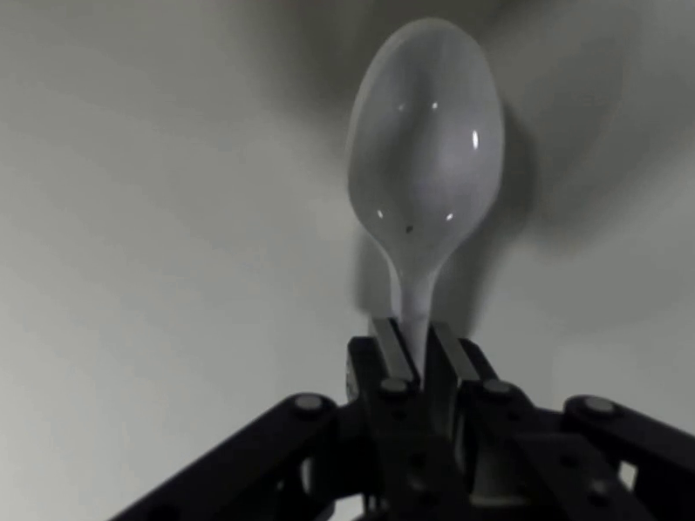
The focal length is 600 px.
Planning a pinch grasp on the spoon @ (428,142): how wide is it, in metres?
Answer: A gripper closing on the spoon @ (428,142) needs an opening of about 0.039m.
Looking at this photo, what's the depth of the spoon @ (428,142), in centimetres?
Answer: In this image, the depth of the spoon @ (428,142) is roughly 15.3cm.
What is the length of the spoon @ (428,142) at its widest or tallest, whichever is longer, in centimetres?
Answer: The longest side of the spoon @ (428,142) is approximately 7.8cm.
